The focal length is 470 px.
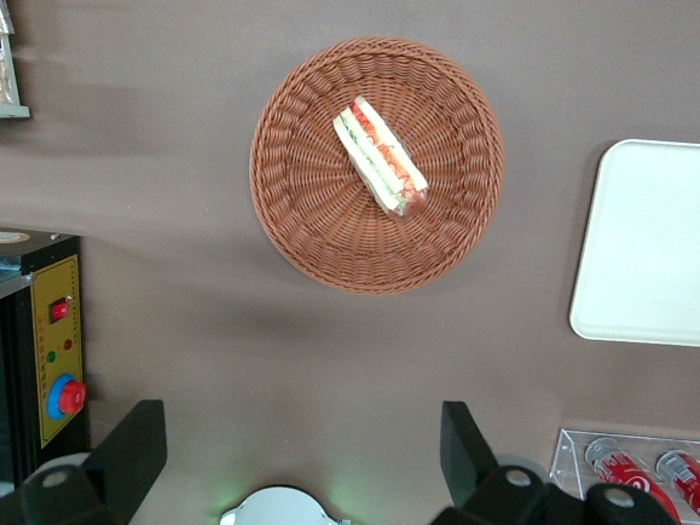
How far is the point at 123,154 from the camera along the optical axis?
593mm

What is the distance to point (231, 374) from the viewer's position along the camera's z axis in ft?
2.201

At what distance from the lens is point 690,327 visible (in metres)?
0.645

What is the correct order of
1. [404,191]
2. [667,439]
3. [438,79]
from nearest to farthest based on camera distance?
[404,191] → [438,79] → [667,439]

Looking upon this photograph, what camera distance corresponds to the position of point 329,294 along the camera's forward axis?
0.639m

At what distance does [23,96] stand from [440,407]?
0.692m

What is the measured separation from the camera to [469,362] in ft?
2.177

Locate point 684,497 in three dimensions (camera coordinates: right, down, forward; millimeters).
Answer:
(460, 323, 654)

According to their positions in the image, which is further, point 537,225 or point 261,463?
point 261,463

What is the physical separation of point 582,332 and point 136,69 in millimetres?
673

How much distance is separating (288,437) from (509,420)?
32.5 centimetres

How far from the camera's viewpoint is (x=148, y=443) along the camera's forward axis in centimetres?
13.5

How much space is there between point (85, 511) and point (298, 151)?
524 millimetres

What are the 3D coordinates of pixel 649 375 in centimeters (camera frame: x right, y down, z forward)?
(42.3, 16.0, 66.7)

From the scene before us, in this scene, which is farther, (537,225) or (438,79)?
(537,225)

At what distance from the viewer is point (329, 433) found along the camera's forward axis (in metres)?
0.694

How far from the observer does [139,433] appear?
0.128m

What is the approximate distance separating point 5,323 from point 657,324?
80.9 centimetres

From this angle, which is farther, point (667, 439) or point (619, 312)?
point (667, 439)

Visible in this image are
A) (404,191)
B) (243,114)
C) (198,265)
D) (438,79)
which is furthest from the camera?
(198,265)

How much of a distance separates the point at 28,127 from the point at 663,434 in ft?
3.185

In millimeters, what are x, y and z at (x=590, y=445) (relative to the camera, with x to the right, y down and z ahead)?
(350, 267, 687)

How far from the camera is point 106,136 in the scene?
0.588m
